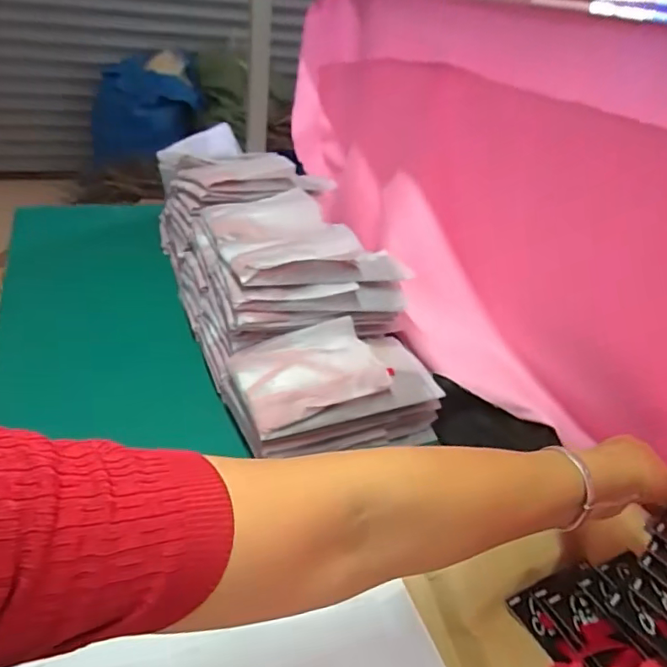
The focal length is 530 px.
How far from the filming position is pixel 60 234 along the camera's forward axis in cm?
99.4

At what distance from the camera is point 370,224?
1.003m

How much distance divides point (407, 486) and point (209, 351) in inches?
15.69

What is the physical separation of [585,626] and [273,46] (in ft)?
3.008

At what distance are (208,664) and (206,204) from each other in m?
0.585

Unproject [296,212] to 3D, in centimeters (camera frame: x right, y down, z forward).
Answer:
(-5.0, -16.0, 70.7)

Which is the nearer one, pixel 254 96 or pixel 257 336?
pixel 257 336

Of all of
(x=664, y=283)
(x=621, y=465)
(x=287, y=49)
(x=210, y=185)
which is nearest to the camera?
(x=621, y=465)

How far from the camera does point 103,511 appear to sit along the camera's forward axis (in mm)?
190

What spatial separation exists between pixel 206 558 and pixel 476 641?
0.970ft

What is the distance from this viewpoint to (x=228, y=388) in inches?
23.51

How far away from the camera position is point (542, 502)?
33.8cm

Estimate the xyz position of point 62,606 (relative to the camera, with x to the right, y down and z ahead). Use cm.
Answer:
(-9.6, 9.7, 17.8)

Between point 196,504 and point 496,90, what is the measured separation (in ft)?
1.803

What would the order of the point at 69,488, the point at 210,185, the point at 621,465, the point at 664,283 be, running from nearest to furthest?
the point at 69,488 → the point at 621,465 → the point at 664,283 → the point at 210,185

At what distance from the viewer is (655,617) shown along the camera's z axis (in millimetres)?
375

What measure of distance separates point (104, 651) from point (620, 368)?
55.9cm

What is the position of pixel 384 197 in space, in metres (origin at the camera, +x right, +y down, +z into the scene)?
(0.076, -0.205, 0.818)

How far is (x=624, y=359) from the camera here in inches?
22.81

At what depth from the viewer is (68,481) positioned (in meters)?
0.187

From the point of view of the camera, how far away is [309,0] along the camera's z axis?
872 millimetres

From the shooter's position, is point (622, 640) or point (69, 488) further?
point (622, 640)
